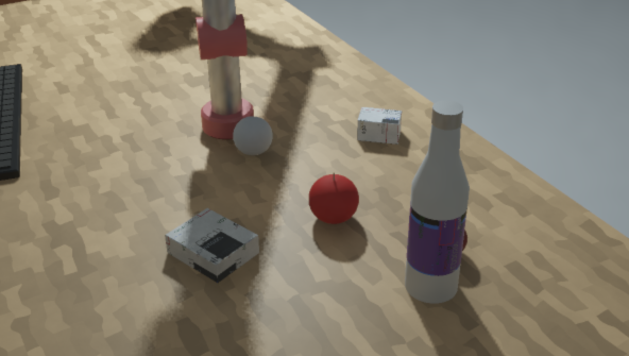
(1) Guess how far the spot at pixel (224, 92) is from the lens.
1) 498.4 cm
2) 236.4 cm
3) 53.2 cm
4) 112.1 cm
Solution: 4)
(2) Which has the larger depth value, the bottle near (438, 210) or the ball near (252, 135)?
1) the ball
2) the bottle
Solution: 1)
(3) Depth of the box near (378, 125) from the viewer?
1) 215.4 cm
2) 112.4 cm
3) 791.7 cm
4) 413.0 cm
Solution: 2)
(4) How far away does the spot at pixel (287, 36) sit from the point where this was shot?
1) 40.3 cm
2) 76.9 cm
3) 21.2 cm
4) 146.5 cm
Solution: 4)
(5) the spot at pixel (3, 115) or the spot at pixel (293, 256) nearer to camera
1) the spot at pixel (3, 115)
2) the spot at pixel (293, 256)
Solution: 2)
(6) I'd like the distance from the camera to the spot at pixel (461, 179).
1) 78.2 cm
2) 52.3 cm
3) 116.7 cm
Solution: 1)
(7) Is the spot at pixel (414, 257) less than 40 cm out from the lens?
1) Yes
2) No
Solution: 2)
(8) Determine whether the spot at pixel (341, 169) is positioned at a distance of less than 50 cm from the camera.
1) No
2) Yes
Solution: 1)
